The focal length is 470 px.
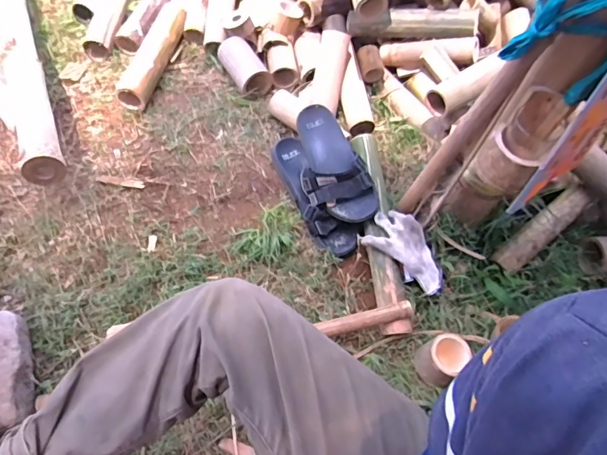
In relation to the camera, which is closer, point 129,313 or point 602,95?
point 602,95

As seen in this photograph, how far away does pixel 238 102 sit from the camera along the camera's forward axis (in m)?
1.09

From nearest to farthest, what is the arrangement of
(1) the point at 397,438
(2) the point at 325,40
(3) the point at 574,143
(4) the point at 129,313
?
(1) the point at 397,438 → (3) the point at 574,143 → (4) the point at 129,313 → (2) the point at 325,40

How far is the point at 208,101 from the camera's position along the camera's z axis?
3.578 feet

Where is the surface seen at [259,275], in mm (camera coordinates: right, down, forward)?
(-86, 93, 901)

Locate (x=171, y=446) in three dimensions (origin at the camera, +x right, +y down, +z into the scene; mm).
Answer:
(-217, 359, 765)

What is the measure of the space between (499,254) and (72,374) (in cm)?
81.1

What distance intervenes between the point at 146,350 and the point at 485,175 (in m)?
0.53

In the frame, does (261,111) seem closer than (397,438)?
No

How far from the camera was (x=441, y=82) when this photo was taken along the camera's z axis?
1.07 metres

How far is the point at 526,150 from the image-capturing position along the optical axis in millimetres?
679

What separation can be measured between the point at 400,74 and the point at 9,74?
2.807ft

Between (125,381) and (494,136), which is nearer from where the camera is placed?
(125,381)

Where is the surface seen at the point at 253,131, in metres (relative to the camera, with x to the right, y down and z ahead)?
(-0.113, -0.217, 1.050)

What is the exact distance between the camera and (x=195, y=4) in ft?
3.95

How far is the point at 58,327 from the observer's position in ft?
2.71

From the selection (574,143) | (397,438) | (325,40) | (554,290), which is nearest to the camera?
(397,438)

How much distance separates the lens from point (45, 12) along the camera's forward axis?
1.24 meters

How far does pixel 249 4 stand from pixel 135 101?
0.41 m

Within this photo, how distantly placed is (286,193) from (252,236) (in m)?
0.12

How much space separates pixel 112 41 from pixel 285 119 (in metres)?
0.48

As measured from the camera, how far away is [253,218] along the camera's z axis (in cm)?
93.8

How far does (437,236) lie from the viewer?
93.1 cm
